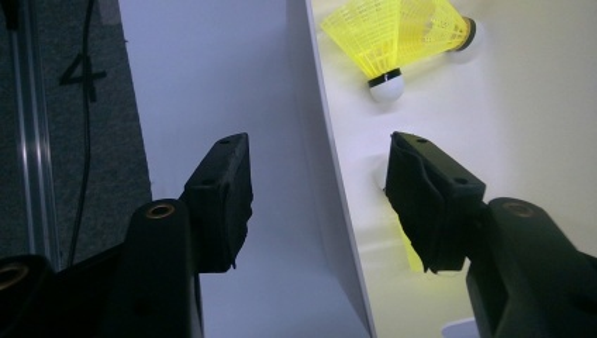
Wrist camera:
When you look at this photo, can you tell me which of the two, the point at x=113, y=262 or the point at x=372, y=197, is positioned farther away from the camera that took it?
It would be the point at x=372, y=197.
How far does the point at x=569, y=211 lie from the point of view of this shot?
21.5 cm from the camera.
How far away from the viewer does the point at x=327, y=85 sit?
Depth: 26.1 cm.
Report the depth value at the point at x=520, y=155.
Roughly 24.4 cm.
Depth estimate for the point at x=300, y=283, please.
Approximately 24.8 cm.
